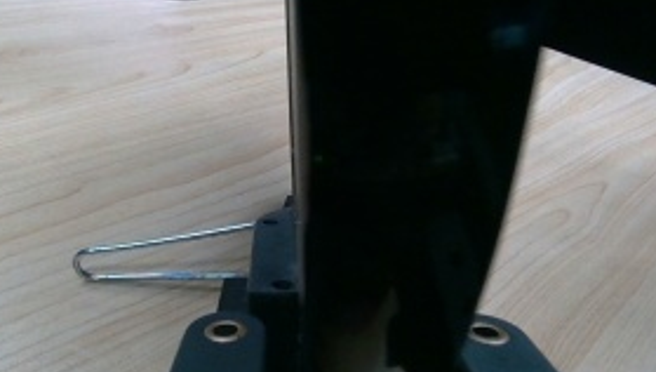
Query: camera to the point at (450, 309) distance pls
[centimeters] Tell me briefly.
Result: From the viewpoint of this photo, the point at (450, 309) is 5.9 centimeters away.
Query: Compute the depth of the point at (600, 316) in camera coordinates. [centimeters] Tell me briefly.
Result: The z-distance from the camera to the point at (600, 316) is 19.9 centimeters.
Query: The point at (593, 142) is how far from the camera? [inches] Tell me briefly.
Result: The z-distance from the camera to the point at (593, 142) is 13.6 inches.
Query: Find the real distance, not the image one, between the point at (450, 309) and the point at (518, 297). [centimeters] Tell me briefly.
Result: The real-world distance between the point at (450, 309) and the point at (518, 297) is approximately 15.4 centimeters.
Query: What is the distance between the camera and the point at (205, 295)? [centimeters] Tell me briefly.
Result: The point at (205, 295) is at a depth of 16.6 centimeters.
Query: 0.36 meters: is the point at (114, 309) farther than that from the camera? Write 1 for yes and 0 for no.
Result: 0
